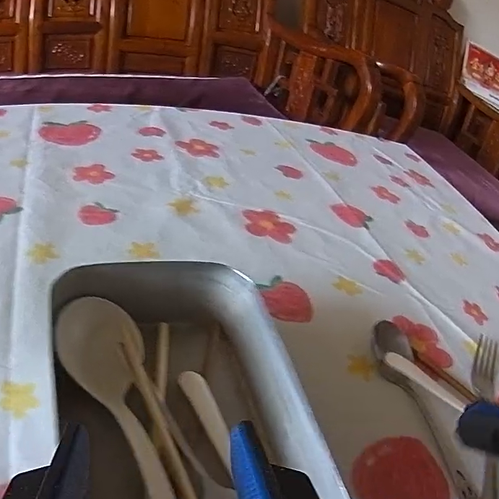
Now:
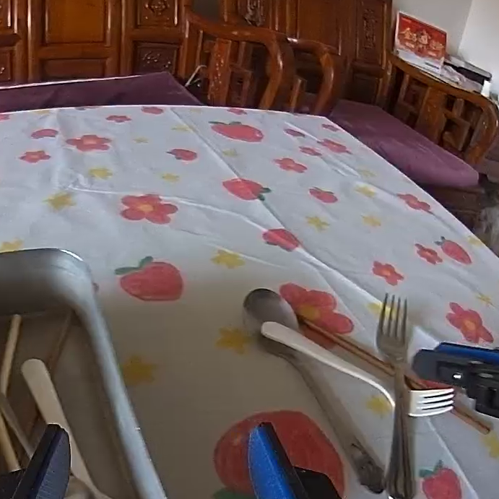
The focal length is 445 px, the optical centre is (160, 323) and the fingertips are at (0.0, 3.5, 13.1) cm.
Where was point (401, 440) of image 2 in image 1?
[491, 469]
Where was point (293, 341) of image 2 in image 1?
[411, 372]
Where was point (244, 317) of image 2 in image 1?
[372, 346]
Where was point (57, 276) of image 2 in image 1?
[214, 291]
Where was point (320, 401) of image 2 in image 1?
[432, 430]
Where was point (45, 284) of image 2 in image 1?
[200, 296]
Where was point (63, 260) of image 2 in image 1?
[225, 275]
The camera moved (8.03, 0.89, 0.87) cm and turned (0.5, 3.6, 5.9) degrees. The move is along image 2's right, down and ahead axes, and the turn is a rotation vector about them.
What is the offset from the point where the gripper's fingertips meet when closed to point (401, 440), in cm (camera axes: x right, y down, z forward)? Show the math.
In image 1: (491, 469)
Lens distortion: too large to triangulate
Depth by eye: about 25.3 cm
Right of the camera: about 15.7 cm
Down from the camera: about 7.7 cm
From the fingertips = (right, down, depth) - fingertips = (15.7, 7.7, 25.3) - (0.0, 3.5, 13.1) = (15.7, 4.2, 12.2) cm
If I closed now, would that point be between the fingertips? no
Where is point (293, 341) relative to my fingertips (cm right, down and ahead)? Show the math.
In image 1: (411, 372)
Lens distortion: too large to triangulate
Depth by eye: about 29.3 cm
Right of the camera: about 9.0 cm
Down from the camera: about 1.2 cm
From the fingertips = (right, down, depth) - fingertips = (9.0, 1.2, 29.3) - (0.0, 3.5, 13.1) = (9.0, -2.3, 16.2) cm
If I closed now, would that point be between the fingertips? no
